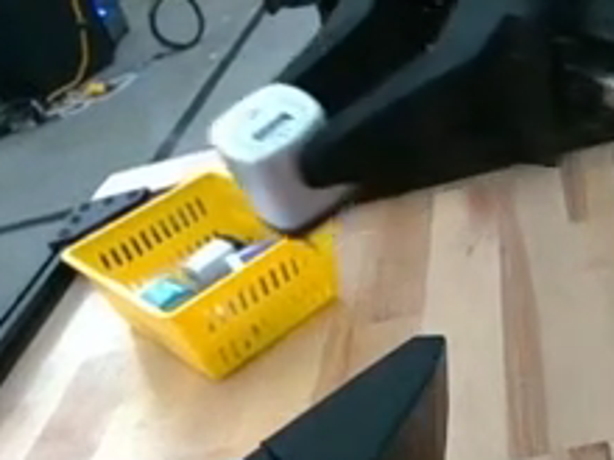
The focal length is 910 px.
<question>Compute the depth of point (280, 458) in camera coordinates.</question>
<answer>~7.5 centimeters</answer>
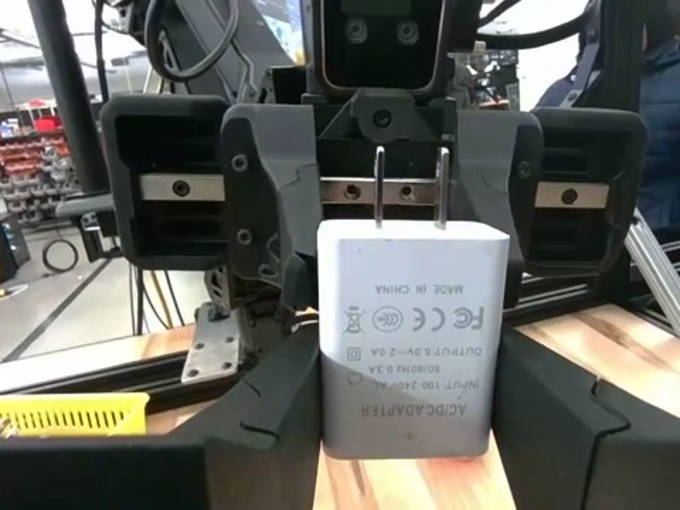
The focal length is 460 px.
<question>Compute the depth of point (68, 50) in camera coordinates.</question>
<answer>~73.0 centimeters</answer>
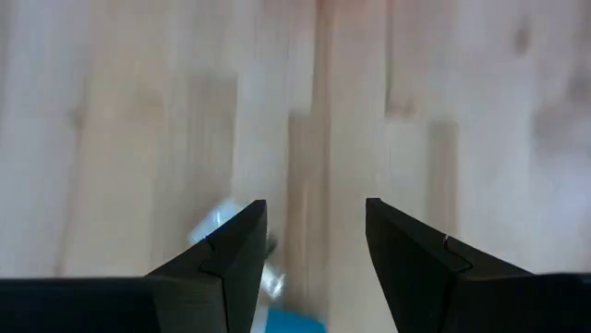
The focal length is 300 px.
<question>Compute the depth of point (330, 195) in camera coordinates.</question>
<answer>~17.5 centimeters</answer>
